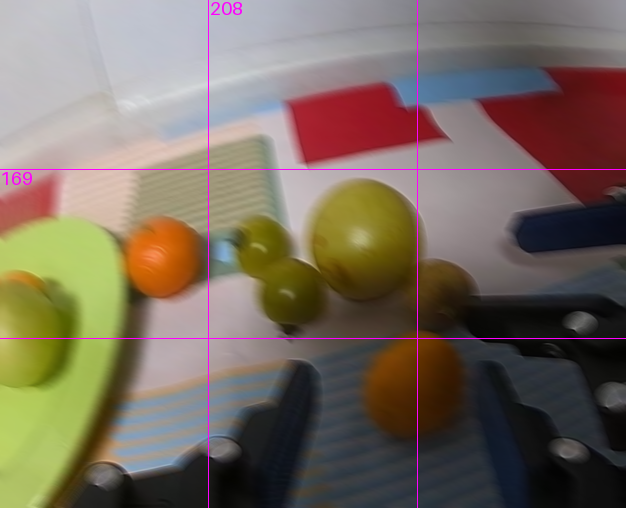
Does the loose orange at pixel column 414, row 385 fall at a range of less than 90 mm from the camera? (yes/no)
No.
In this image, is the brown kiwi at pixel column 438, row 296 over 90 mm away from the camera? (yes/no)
Yes.
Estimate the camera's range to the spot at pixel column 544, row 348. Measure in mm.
101 mm.
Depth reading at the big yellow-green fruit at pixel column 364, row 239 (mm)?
About 155 mm from the camera.
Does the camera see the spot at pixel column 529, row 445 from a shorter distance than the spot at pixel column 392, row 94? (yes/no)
Yes.
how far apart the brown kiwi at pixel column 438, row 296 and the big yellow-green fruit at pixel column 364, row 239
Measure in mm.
That's roughly 36 mm.
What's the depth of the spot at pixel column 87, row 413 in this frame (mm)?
It's 140 mm away.
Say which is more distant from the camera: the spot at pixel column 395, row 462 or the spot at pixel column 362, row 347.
the spot at pixel column 362, row 347
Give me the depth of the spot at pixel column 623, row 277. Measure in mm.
Approximately 163 mm.
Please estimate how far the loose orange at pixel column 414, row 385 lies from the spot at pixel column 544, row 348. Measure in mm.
That's roughly 42 mm.
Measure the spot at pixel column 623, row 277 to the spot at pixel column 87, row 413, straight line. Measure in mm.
Just about 255 mm.
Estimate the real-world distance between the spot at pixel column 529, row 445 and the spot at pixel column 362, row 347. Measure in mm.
Straight line: 99 mm.
